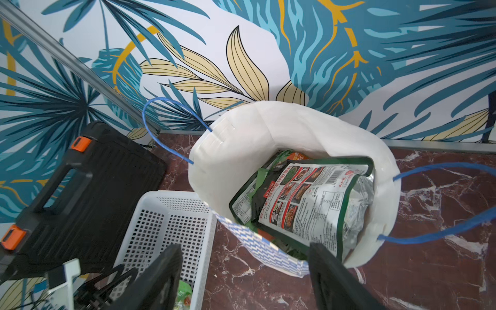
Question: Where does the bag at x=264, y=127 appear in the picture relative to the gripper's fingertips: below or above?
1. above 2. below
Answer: 1.

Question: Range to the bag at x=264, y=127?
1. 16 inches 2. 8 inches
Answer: 1.

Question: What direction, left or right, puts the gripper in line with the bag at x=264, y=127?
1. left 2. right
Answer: 2.

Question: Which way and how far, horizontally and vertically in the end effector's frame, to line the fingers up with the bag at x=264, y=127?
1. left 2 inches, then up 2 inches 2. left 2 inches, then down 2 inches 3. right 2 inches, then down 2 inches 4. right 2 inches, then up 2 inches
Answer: 3.

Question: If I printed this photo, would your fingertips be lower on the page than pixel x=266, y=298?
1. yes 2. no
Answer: 2.

